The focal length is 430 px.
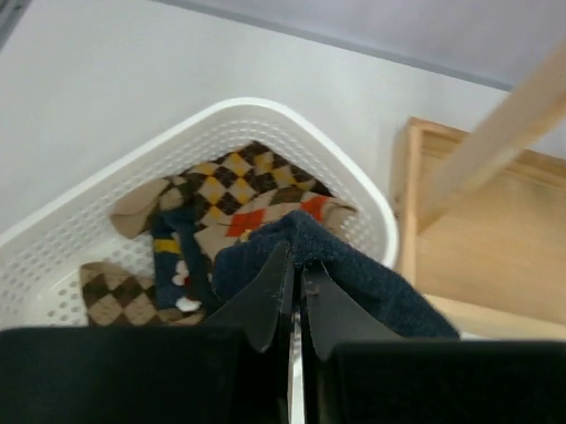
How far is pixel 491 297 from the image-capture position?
496 mm

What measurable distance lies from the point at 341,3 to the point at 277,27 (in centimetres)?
9.9

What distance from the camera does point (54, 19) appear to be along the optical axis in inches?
21.79

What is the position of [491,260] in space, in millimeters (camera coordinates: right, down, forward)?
(252, 59, 517)

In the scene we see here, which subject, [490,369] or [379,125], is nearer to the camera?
[490,369]

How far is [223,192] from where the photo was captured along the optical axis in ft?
1.491

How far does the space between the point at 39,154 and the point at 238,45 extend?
0.290m

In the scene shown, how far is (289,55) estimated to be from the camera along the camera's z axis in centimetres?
60.2

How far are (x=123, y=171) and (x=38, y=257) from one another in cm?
10.5

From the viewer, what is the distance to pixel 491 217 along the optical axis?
1.781 ft

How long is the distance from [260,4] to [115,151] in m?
0.311

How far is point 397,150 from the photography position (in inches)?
21.54

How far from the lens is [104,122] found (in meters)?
0.504

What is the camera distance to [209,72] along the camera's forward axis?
22.17 inches

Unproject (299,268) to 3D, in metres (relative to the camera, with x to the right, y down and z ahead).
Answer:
(0.005, 0.016, 0.121)

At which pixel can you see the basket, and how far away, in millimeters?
[265, 110], 451 millimeters

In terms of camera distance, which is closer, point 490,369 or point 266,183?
point 490,369

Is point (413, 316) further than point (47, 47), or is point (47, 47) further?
point (47, 47)

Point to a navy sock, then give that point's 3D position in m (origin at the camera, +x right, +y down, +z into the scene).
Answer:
[376, 287], at (0.029, 0.023, 0.136)
